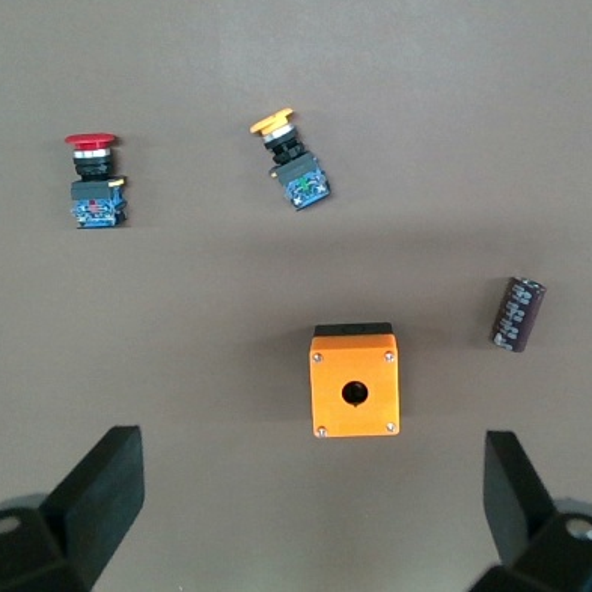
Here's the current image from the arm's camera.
Prompt: To get to the orange box at 356,402, must the red-capped button move right or left in the picture?
Response: right

Prompt: So the gripper opens to 30 mm. Is the orange box at 356,402 too wide for it? Reply YES or NO.
Response: YES

Prompt: To head to the red-capped button, should the orange box at 356,402 move down or up in the image?
Response: up

